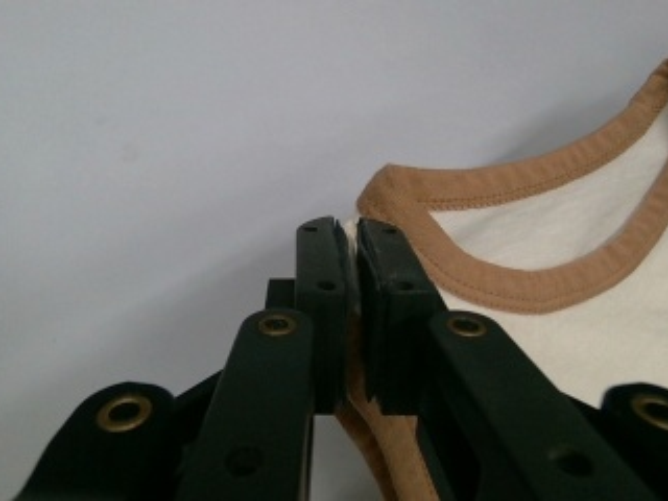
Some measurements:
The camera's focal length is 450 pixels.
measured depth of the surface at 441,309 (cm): 8.0
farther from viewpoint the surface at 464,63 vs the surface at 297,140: surface at 464,63
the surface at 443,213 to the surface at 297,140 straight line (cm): 9.8
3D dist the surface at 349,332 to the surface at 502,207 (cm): 6.1
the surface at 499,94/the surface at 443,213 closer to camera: surface at 443,213
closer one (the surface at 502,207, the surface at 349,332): surface at 349,332
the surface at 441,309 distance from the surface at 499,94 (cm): 19.1
